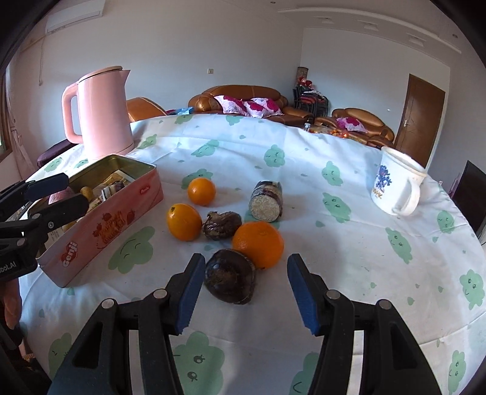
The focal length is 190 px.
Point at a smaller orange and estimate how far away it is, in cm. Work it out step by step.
Location: (201, 191)
Edge pixels: (197, 204), (205, 178)
Size in pixels = √((205 − 197)² + (204 − 178)²) = 27 px
Physical size ≈ 3.4 cm
Depth = focal length × physical size / size in pixels = 190 × 3.4 / 27 = 23.9 cm
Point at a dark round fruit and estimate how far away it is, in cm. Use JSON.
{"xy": [230, 272], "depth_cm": 13.3}
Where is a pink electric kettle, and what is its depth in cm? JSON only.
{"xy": [107, 139], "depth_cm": 31.9}
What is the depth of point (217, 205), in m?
0.238
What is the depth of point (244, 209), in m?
0.236
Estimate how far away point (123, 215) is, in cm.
18.5
